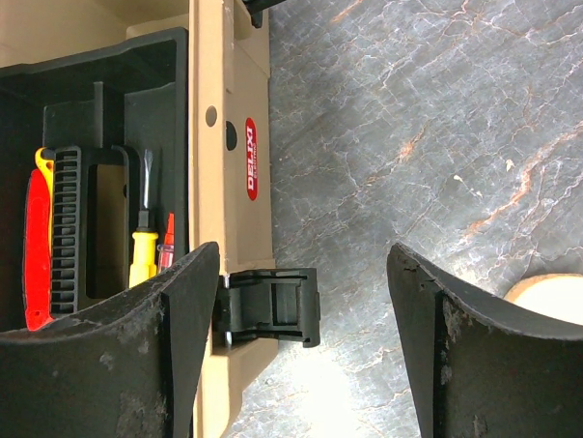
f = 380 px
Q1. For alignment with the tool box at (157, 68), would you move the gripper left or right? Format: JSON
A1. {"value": "left"}

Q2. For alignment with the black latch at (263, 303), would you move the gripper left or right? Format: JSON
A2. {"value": "left"}

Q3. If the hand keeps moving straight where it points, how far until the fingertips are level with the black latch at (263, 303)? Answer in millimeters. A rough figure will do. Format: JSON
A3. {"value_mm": 38}

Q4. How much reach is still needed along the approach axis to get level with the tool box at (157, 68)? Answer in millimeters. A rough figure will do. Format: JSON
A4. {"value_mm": 188}

